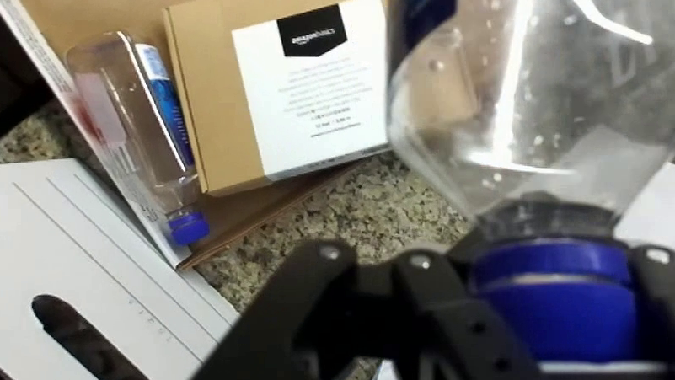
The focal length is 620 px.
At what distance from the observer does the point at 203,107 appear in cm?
52.0

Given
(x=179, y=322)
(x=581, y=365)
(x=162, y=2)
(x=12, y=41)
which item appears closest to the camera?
(x=581, y=365)

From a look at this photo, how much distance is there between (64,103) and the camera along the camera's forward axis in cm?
53.9

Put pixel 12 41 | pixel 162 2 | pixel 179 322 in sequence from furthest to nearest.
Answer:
pixel 12 41, pixel 162 2, pixel 179 322

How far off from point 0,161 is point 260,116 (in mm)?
247

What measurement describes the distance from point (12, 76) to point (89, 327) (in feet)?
3.947

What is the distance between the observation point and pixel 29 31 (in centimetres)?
55.1

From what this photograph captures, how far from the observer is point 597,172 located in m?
0.131

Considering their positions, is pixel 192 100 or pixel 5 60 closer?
pixel 192 100

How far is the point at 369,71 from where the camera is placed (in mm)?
519

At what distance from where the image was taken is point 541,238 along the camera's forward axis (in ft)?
0.414

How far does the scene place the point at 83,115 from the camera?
547mm

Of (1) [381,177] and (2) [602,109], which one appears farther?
(1) [381,177]

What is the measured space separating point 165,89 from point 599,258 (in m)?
0.457

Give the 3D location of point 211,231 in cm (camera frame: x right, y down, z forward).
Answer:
(-11.0, 3.7, 57.3)

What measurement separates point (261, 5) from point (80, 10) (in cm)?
16.4

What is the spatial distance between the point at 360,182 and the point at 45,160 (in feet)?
0.920

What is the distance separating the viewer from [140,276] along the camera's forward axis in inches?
19.86

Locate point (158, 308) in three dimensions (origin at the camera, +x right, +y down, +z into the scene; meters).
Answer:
(-0.132, 0.089, 0.486)

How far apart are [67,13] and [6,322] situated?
12.32 inches

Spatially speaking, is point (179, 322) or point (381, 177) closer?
point (179, 322)

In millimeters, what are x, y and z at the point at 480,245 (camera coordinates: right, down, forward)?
(31, 12, 133)

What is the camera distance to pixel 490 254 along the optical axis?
4.94 inches
